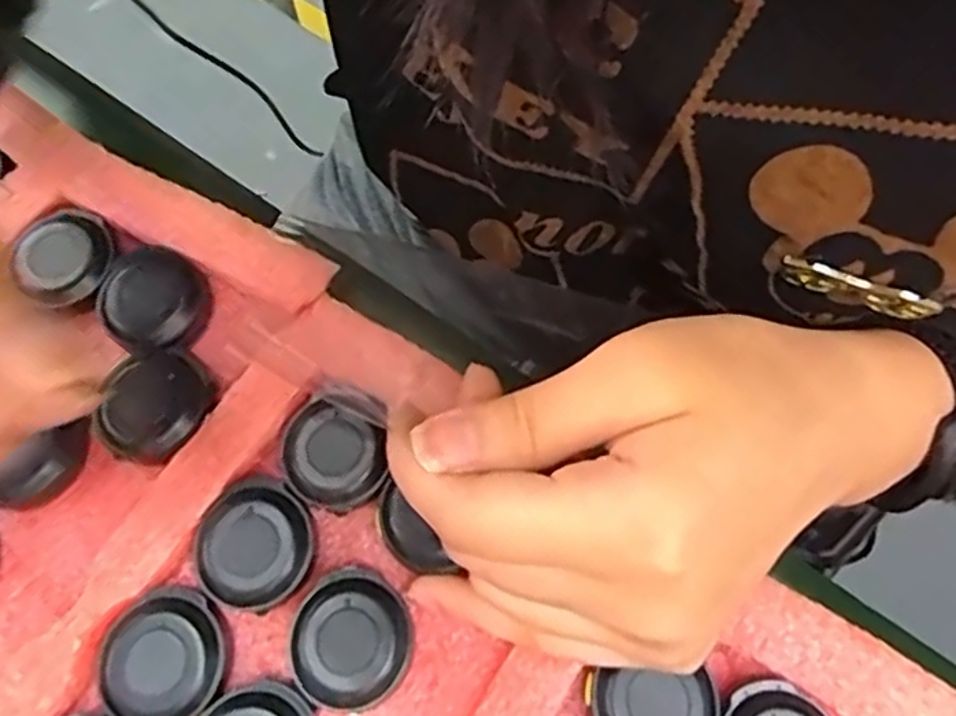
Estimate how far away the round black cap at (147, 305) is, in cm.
22.7
